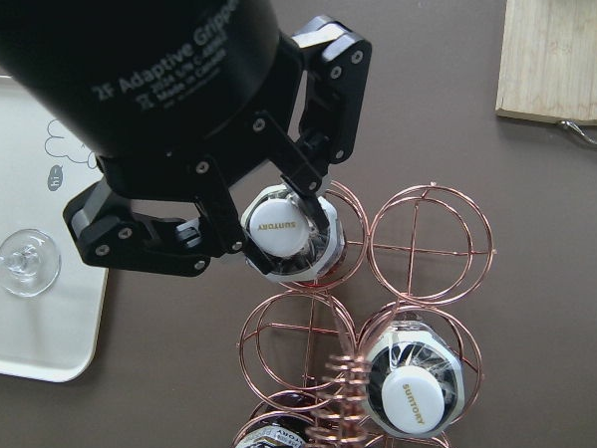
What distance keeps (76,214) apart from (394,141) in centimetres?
35.6

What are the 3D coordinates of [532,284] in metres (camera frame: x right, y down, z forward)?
(0.227, 0.059, 0.453)

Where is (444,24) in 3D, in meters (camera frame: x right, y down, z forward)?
(0.154, -0.212, 0.494)

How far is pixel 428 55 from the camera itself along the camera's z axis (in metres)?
0.49

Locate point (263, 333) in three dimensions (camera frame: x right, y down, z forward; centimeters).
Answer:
(-3.5, 10.8, 45.9)

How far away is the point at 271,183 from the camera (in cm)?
48.1

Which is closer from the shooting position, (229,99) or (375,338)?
(229,99)

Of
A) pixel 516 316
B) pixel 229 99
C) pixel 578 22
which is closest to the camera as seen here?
pixel 229 99

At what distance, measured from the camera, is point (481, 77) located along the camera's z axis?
0.48 metres

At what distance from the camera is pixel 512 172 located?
1.538ft

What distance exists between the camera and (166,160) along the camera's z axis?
166 mm

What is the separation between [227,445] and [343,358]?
21.3 centimetres

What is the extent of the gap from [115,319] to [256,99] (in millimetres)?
369

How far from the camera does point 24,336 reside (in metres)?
0.47

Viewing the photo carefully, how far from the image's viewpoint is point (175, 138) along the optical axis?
148mm

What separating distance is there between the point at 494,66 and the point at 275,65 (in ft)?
1.28

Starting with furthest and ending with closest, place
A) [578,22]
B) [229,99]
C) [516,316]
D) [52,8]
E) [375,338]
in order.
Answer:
1. [578,22]
2. [516,316]
3. [375,338]
4. [229,99]
5. [52,8]

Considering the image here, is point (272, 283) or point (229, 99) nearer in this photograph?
point (229, 99)

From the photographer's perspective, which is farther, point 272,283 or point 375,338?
point 272,283

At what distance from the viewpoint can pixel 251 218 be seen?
27.7 centimetres

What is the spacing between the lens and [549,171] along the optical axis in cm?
46.7

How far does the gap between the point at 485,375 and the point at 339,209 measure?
21.2 centimetres

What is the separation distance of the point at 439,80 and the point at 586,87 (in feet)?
0.47
